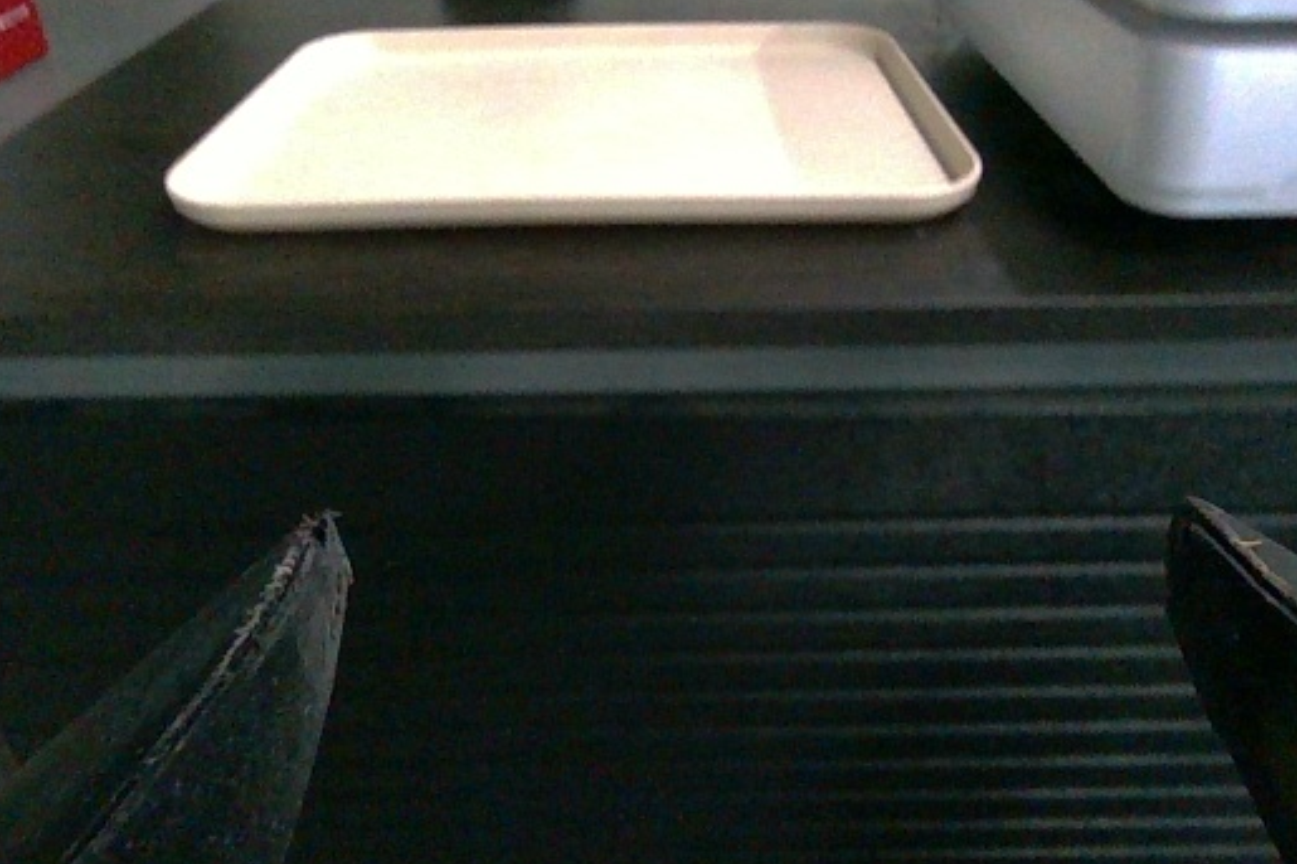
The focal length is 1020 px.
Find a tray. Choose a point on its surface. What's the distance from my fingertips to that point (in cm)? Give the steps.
Where the fingertips would meet: at (750, 549), depth: about 10.0 cm
Tray: at (724, 119), depth: about 45.8 cm
Forward = object depth - fingertip depth = 45.8 - 10.0 = 35.8 cm
Right of the fingertips: about 1.9 cm
Down from the fingertips: about -11.3 cm
Distance = sqrt(forward^2 + right^2 + down^2) = sqrt(35.8^2 + 1.9^2 + (-11.3)^2) = 37.6 cm
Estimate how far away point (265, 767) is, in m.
0.08
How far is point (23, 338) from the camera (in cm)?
32.8
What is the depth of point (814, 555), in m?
0.36
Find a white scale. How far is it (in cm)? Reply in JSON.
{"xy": [1222, 28], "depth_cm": 30.6}
